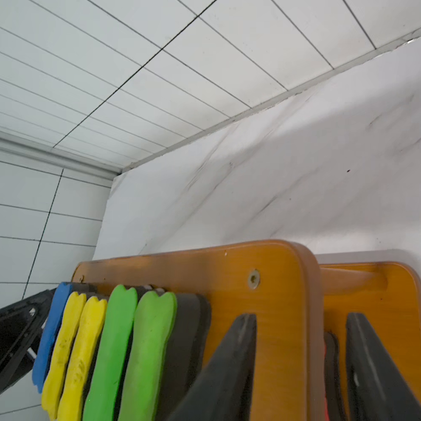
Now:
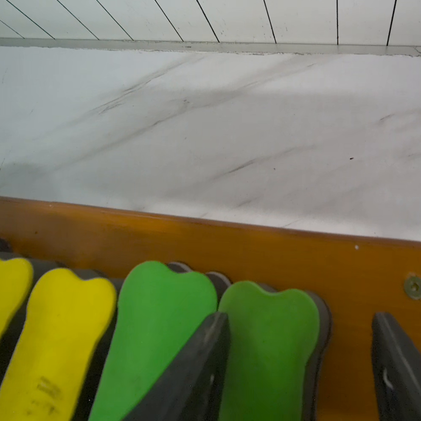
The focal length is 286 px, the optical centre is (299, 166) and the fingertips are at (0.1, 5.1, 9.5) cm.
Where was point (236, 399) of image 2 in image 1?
[134, 370]
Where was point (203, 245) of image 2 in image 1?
[159, 271]
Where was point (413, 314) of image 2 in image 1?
[251, 302]
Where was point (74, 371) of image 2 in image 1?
[88, 355]
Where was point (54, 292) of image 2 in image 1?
[88, 310]
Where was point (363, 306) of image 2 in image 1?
[228, 300]
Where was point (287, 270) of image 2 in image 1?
[193, 280]
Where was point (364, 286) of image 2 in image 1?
[228, 284]
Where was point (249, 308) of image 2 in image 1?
[148, 308]
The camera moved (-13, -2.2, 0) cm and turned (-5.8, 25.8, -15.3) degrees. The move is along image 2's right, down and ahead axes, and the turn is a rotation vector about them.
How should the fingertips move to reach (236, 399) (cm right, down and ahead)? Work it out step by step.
In image 1: (134, 370)
Lens distortion: small
With the camera's turn undone = (134, 370) rotated by (5.8, -25.8, 15.3) degrees = (-178, 335)
Parallax in x = -178 − 236 = -414 px
Pixels from centre = -178 − 299 = -477 px
Depth = (focal length × move right − pixels from centre × move ahead) ÷ parallax = (286 × (-13) − (-477) × 0) ÷ (-414) = (-3718 − 0) ÷ (-414) = -3718 ÷ (-414) = 9.0 cm
Right of the camera ≈ -2.0 cm
Down from the camera ≈ 6.8 cm
Offset = (right, down, depth) − fingertips = (-2.0, 6.8, 9.0) − (0.1, 5.1, 9.5) = (-2.1, 1.7, -0.5) cm
Between the fingers? maybe
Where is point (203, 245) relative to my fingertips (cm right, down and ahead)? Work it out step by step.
In image 1: (159, 271)
Lens distortion: small
With the camera's turn undone = (159, 271) rotated by (5.8, -25.8, 15.3) degrees = (-89, 200)
Parallax in x = -89 − 203 = -292 px
Pixels from centre = -89 − 299 = -388 px
Depth = (focal length × move right − pixels from centre × move ahead) ÷ parallax = (286 × (-13) − (-388) × 0) ÷ (-292) = (-3718 − 0) ÷ (-292) = -3718 ÷ (-292) = 12.7 cm
Right of the camera ≈ -4.3 cm
Down from the camera ≈ 3.3 cm
Offset = (right, down, depth) − fingertips = (-4.3, 3.3, 12.7) − (0.1, 5.1, 9.5) = (-4.4, -1.8, 3.2) cm
Between the fingers? no
